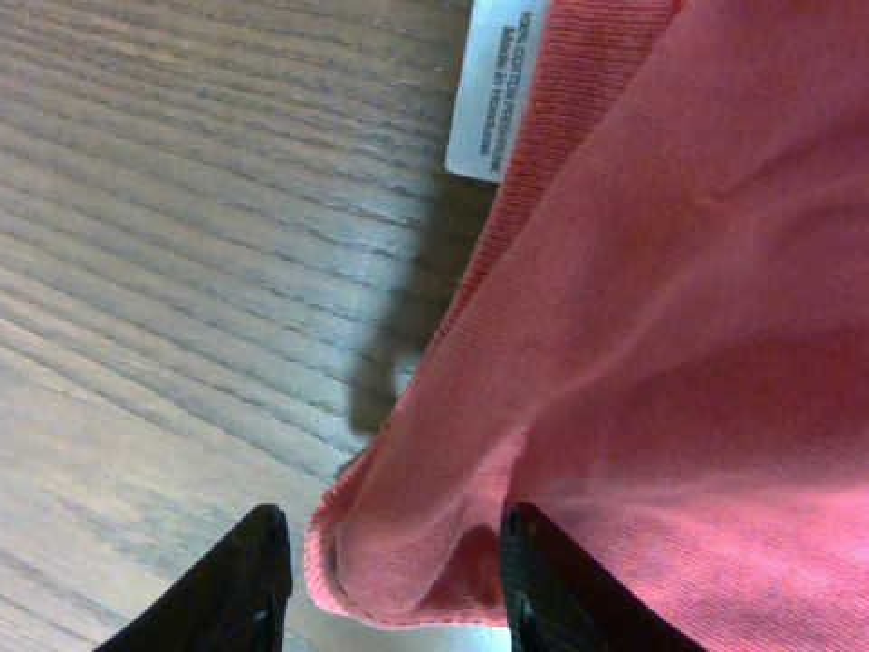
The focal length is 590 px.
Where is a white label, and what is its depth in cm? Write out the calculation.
Pixel: (506, 29)
Edges: (460, 78), (528, 93)
Apparent size = √((528 - 460)² + (93 - 78)²) = 70 px
Physical size ≈ 1.0 cm
Distance = focal length × physical size / apparent size = 590 × 1.0 / 70 = 8.4 cm
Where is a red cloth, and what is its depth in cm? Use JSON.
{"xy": [690, 381], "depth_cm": 8.9}
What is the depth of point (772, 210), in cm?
7.9
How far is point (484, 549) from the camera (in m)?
0.107
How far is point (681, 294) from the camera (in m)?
0.085
